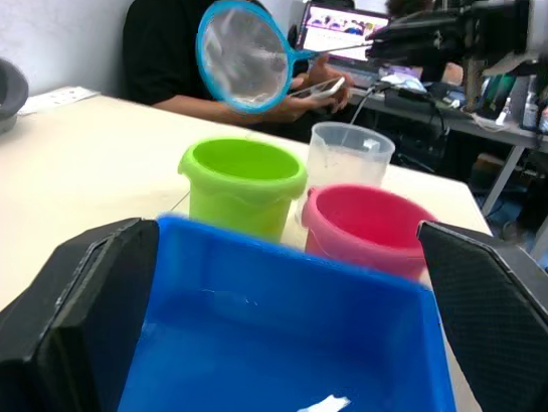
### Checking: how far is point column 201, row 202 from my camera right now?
~13.7 inches.

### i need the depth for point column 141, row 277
~3.4 inches.

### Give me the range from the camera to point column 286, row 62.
~13.9 inches.

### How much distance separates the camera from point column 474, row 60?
~11.5 inches.

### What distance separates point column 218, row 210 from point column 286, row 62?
~5.7 inches.

